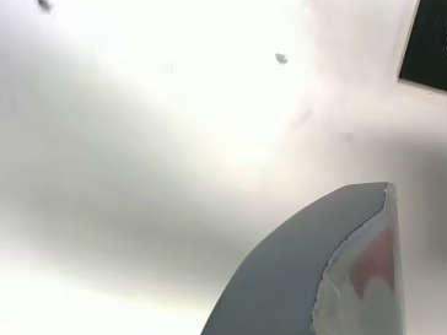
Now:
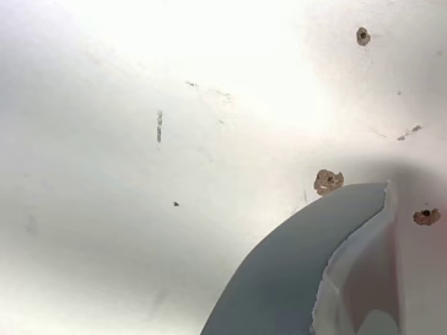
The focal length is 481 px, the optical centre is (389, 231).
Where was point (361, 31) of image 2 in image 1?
out of view
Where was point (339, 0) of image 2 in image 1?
out of view
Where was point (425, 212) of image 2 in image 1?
out of view
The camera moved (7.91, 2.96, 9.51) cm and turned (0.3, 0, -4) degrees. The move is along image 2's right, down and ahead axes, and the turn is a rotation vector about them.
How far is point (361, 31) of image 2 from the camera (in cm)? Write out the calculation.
In image 1: out of view, so can't triangulate
Depth ≈ 14.5 cm
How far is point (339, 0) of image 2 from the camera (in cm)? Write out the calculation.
In image 1: out of view, so can't triangulate
Depth ≈ 14.1 cm
